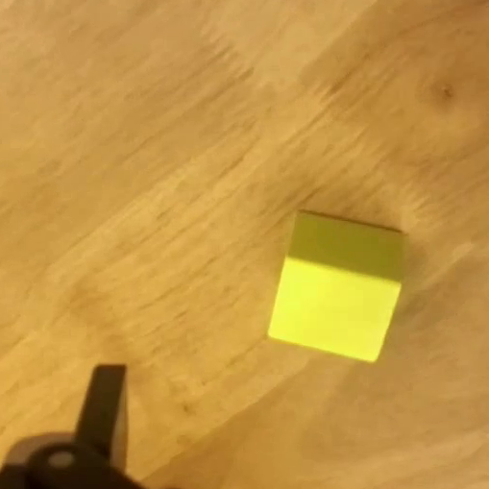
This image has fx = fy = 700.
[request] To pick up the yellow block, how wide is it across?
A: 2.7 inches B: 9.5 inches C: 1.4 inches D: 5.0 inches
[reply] C: 1.4 inches
